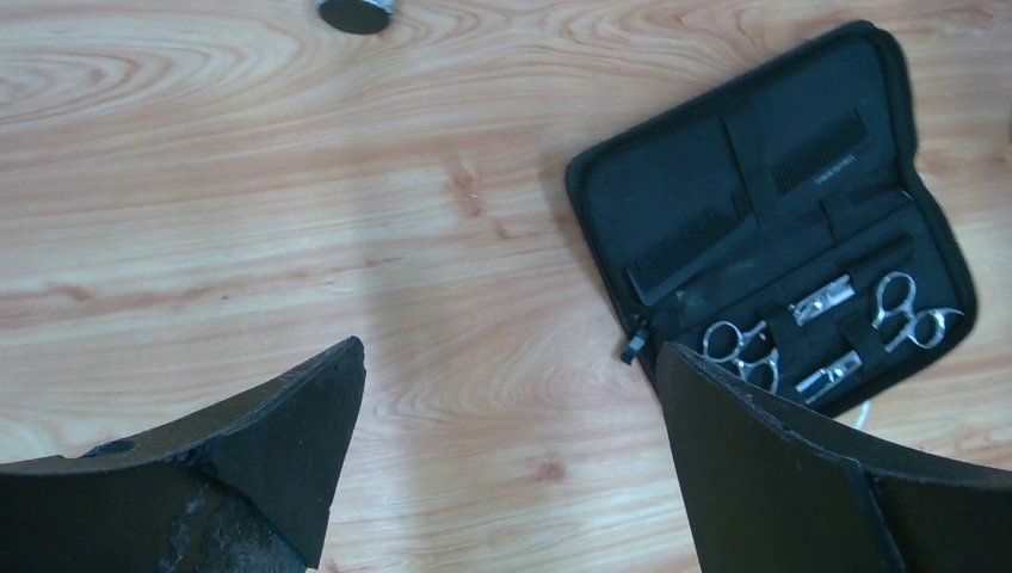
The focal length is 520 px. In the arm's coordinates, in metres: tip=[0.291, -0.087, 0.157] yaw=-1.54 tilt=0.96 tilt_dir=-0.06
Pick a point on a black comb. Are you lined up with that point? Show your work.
Black comb: pixel (813, 161)
Where the gripper would land if it went straight down: (477, 338)
Gap right in the picture ≈ 0.199 m
Gap up in the picture ≈ 0.109 m
Picture right, in the arm's axes = (cos(yaw), sin(yaw)) = (cos(-1.54), sin(-1.54)) = (0.031, -1.000)
Picture up, in the arm's axes = (-sin(yaw), cos(yaw)) = (1.000, 0.031)
Move = gap right × picture right + gap up × picture up = 0.199 × (0.031, -1.000) + 0.109 × (1.000, 0.031) = (0.115, -0.196) m
Goal = tip + move = (0.291, -0.087) + (0.115, -0.196) = (0.406, -0.283) m
Distance to move = √(0.115² + (-0.196)²) = 0.227 m
Lined up (within 0.02 m)? 0.227 ≥ 0.02, so no
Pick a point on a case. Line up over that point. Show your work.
Case: pixel (760, 215)
Where the gripper would land if it went straight down: (477, 338)
Gap right in the picture ≈ 0.166 m
Gap up in the picture ≈ 0.075 m
Picture right, in the arm's axes = (cos(yaw), sin(yaw)) = (cos(-1.54), sin(-1.54)) = (0.031, -1.000)
Picture up, in the arm's axes = (-sin(yaw), cos(yaw)) = (1.000, 0.031)
Move = gap right × picture right + gap up × picture up = 0.166 × (0.031, -1.000) + 0.075 × (1.000, 0.031) = (0.080, -0.164) m
Goal = tip + move = (0.291, -0.087) + (0.080, -0.164) = (0.371, -0.251) m
Distance to move = √(0.080² + (-0.164)²) = 0.182 m
Lined up before moving (within 0.02 m)? 0.182 ≥ 0.02, so no
